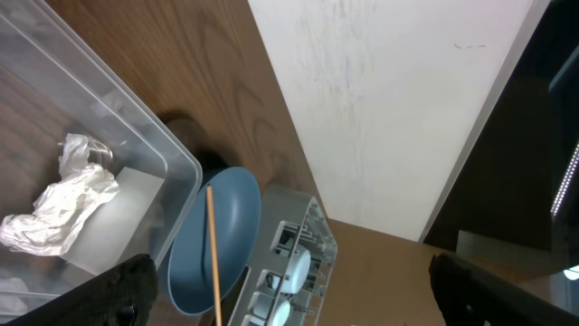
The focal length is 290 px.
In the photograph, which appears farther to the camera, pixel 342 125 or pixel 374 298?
pixel 374 298

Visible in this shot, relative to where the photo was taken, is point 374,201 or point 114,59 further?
point 374,201

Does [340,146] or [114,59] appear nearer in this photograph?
[114,59]

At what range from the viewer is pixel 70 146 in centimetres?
23.0

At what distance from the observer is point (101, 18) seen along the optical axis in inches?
9.84

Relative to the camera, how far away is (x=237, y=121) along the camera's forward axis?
18.59 inches

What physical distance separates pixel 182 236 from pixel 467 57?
1.505ft

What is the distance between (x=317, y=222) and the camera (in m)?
0.69

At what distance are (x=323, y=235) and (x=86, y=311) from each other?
2.448ft

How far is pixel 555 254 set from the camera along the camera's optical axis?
36.61 inches

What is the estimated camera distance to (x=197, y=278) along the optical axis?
428mm

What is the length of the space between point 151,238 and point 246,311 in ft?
1.10

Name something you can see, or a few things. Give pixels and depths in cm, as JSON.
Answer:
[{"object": "plain white wall", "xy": [380, 109], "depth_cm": 54.6}]

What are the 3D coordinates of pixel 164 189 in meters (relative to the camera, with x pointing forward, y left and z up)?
(0.259, 0.113, -0.023)

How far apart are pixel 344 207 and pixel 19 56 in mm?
969

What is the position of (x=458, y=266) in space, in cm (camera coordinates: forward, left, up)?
(8.2, -4.7, -2.9)

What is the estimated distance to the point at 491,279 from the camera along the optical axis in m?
0.07

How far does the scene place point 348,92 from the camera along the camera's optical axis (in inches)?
21.12
